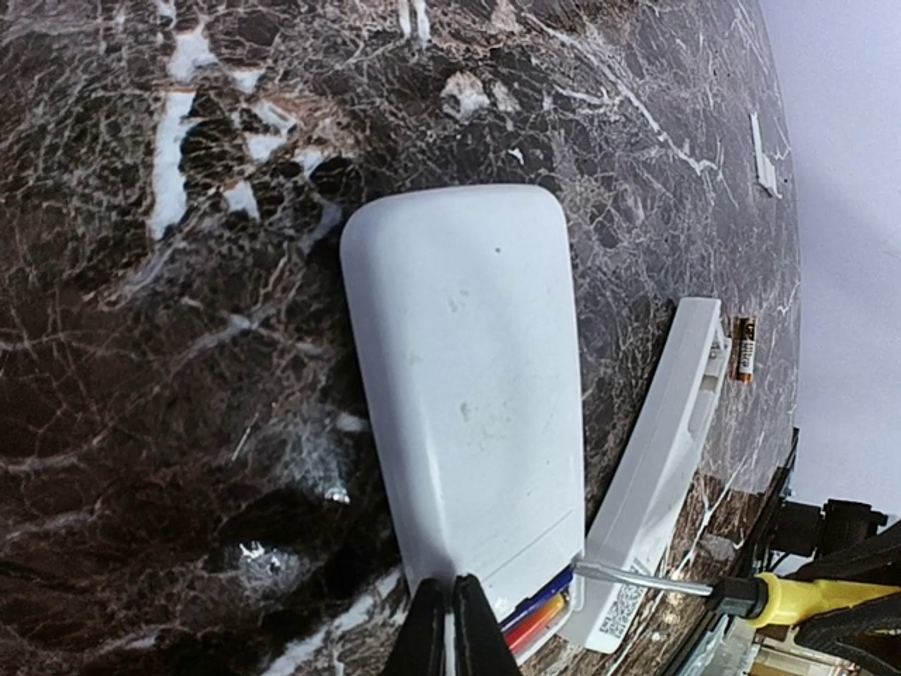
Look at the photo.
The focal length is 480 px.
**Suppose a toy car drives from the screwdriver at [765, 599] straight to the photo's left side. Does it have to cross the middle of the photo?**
Yes.

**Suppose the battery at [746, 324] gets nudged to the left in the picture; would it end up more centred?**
Yes.

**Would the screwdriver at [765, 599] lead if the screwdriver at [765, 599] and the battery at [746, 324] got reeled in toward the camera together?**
Yes.

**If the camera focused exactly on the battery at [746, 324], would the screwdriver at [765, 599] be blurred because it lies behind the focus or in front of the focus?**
In front of the focus.

